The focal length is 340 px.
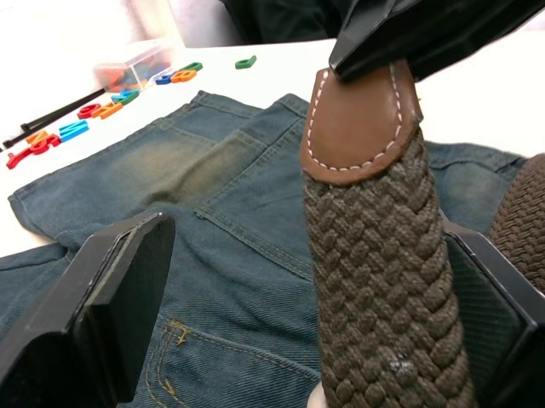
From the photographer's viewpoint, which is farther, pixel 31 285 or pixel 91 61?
pixel 91 61

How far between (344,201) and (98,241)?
0.055 m

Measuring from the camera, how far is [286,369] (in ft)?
0.533

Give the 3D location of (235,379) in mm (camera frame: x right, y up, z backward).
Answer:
(-17, -87, -165)

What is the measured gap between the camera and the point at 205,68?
62.3 centimetres

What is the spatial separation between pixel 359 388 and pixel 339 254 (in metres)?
0.026

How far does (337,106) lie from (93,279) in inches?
2.67

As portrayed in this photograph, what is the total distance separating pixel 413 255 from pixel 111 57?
27.37 inches

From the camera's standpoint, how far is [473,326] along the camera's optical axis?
0.225 feet

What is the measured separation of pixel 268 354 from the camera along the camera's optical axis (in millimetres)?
170

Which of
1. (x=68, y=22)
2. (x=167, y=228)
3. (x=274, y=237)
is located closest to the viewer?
(x=167, y=228)

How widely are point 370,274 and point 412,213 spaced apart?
15 mm

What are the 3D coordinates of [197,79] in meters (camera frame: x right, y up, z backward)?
(-0.127, 0.216, -0.582)

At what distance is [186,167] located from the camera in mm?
337

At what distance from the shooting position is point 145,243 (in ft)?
0.249

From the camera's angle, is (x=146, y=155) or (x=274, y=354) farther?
(x=146, y=155)

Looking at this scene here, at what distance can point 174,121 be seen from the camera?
43.8 centimetres

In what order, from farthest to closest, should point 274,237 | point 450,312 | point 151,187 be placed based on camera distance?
point 151,187, point 274,237, point 450,312

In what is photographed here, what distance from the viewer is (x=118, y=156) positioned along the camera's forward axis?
39.7 centimetres

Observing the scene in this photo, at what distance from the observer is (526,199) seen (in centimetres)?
13.9

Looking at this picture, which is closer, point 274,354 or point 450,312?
point 450,312

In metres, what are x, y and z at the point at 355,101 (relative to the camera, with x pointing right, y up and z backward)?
(0.021, 0.026, -0.084)

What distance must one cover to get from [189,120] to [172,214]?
0.645ft
